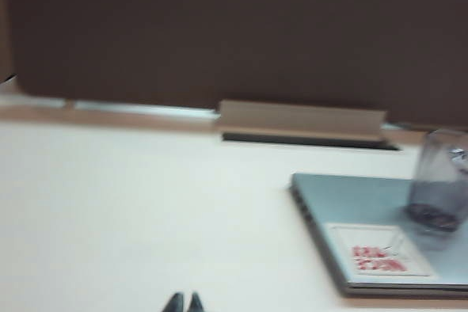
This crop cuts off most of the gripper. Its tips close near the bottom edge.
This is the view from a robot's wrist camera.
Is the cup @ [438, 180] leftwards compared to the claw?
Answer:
nope
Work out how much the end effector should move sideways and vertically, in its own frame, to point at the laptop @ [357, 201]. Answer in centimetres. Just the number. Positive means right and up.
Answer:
19, -20
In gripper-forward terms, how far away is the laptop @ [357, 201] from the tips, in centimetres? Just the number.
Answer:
33
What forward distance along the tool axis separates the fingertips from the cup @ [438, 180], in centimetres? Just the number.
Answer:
30
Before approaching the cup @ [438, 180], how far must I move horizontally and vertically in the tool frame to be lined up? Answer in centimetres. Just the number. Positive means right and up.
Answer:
26, -14
